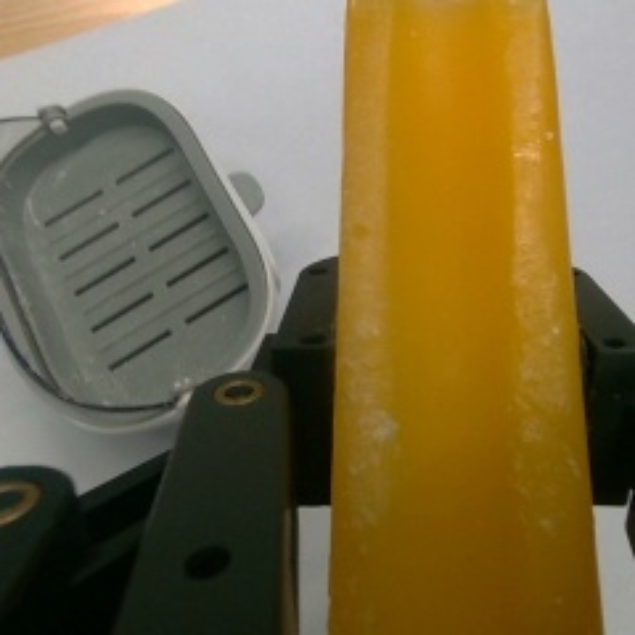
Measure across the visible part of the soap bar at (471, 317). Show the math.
Actual span: about 3.1 cm
Edges: (339, 317), (575, 317)
Span in pixels = 575 - 339 = 236 px
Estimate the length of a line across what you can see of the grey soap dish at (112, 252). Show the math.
Actual span: about 8.8 cm
Edges: (0, 328), (213, 166)
Span in pixels = sqrt((213 - 0)^2 + (328 - 166)^2) = 268 px
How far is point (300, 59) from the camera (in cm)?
29.1
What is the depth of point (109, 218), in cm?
21.6
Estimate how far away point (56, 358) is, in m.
0.20
